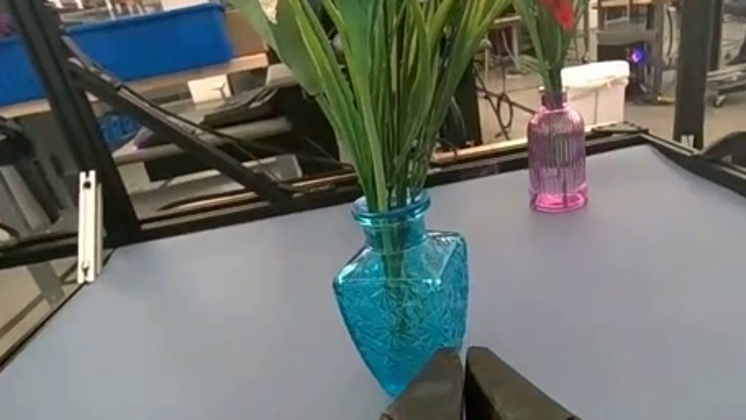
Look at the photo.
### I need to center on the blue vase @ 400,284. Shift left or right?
left

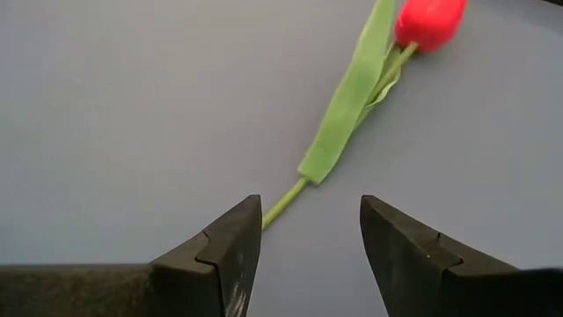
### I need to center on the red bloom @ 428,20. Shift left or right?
right

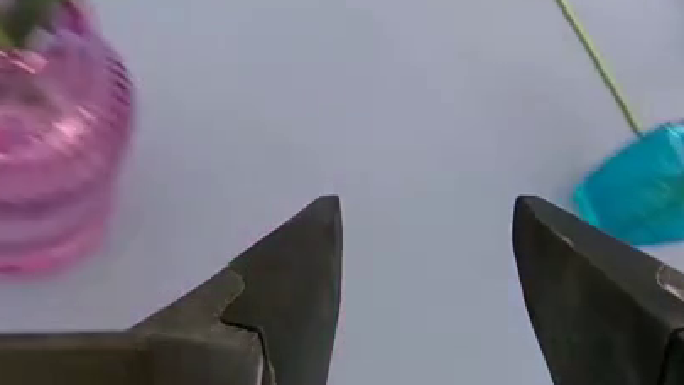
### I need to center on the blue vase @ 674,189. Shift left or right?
right

